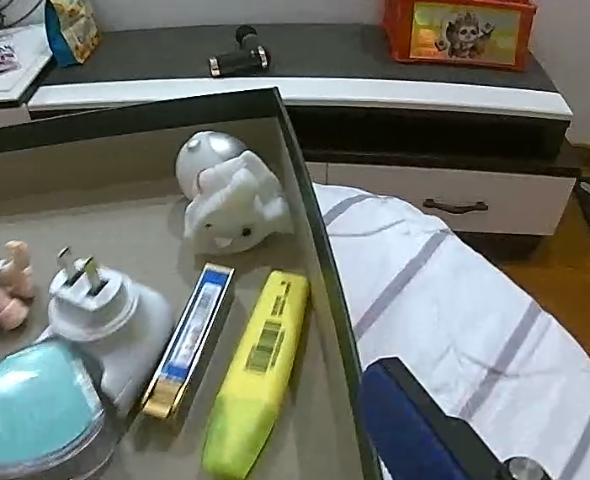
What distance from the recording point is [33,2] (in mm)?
1151

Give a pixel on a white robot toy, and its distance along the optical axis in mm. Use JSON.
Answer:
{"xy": [230, 203], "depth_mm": 252}

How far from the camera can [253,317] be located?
236 millimetres

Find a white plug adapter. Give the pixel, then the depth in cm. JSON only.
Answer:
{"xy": [103, 308], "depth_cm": 18.7}

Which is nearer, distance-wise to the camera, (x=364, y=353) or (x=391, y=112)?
(x=364, y=353)

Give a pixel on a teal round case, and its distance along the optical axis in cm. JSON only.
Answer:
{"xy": [23, 418], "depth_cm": 16.8}

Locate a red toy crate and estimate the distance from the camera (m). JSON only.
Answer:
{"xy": [457, 30], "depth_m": 1.028}

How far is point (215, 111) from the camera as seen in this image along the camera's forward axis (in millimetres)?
300

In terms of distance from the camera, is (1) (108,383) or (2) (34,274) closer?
(1) (108,383)

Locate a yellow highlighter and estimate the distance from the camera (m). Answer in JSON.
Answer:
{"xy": [259, 376], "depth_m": 0.212}

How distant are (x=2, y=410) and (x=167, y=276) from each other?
0.119m

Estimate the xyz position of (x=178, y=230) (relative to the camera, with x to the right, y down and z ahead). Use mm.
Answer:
(-67, -5, 294)

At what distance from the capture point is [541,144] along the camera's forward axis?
1.046m

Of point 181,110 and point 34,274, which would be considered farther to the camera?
point 181,110

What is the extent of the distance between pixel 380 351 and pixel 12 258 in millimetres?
185

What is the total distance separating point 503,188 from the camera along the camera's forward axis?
1090mm

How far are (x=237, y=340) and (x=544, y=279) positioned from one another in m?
1.165

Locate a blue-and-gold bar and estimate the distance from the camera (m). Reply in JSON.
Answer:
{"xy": [189, 344], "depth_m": 0.217}

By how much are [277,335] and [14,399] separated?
0.376 ft

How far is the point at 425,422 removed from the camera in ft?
0.303

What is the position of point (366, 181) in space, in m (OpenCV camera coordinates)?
(0.155, -0.121, 1.099)

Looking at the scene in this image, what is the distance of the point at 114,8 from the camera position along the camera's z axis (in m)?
1.196

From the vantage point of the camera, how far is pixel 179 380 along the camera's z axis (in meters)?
0.205
